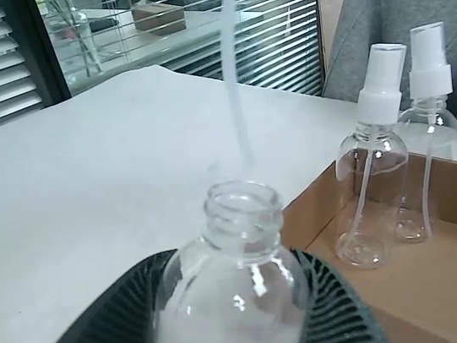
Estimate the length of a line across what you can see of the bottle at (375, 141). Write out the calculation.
Actual span ~ 15.8 cm
Opposite edges: (354, 264), (392, 44)
Span in pixels = sqrt((392 - 354)**2 + (264 - 44)**2) = 223 px
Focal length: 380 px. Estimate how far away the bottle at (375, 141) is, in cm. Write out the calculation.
Depth = focal length * actual span / span in pixels = 380 * 15.8 / 223 = 26.9 cm
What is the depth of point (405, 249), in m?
0.31
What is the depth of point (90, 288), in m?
0.32
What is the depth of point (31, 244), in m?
0.37
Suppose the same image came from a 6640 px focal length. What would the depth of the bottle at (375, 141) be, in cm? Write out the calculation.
Depth = focal length * actual span / span in pixels = 6640 * 15.8 / 223 = 470.5 cm
